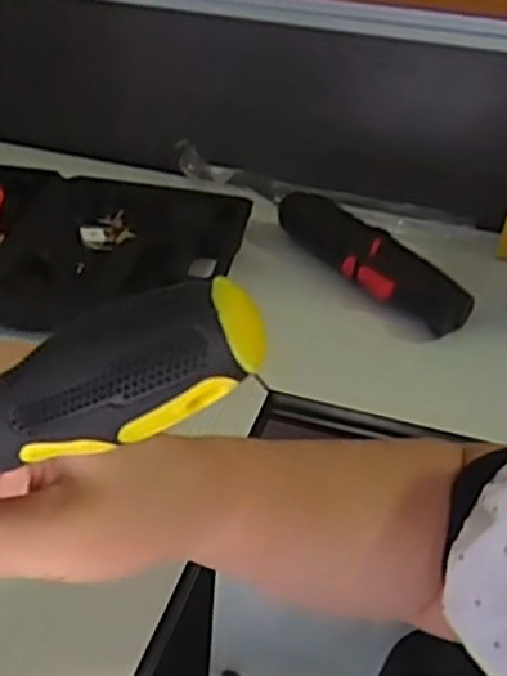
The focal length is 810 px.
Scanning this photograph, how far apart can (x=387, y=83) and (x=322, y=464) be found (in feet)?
1.49

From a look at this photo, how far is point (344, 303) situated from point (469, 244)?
15.4 cm

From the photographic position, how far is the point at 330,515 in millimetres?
331

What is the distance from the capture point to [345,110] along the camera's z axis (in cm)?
73.8

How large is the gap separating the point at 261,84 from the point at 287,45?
0.120ft

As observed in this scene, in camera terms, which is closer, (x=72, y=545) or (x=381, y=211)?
(x=72, y=545)

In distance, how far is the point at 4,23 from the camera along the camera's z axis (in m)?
0.79

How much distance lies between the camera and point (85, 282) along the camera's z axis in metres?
0.63

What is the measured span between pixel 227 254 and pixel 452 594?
1.388ft

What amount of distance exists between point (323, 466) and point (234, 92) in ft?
1.59

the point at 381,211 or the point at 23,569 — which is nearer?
the point at 23,569

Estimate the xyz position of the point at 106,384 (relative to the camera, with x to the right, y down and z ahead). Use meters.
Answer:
(-0.032, 0.010, 0.173)

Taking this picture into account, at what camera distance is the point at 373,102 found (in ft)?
2.39

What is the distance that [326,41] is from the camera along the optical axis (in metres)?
0.72

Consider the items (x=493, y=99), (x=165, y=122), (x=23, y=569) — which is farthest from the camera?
(x=165, y=122)

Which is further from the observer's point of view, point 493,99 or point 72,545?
point 493,99

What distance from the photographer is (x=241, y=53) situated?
73.8 centimetres

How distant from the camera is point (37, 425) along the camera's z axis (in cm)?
18.1

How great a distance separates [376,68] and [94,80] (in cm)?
25.7

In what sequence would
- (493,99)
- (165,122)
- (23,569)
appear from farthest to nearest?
(165,122)
(493,99)
(23,569)

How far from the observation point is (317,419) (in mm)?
553

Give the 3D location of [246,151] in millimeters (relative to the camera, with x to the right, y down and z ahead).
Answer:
(-9, -168, 786)

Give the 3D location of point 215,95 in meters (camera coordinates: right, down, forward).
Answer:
(-0.036, -0.210, 0.760)
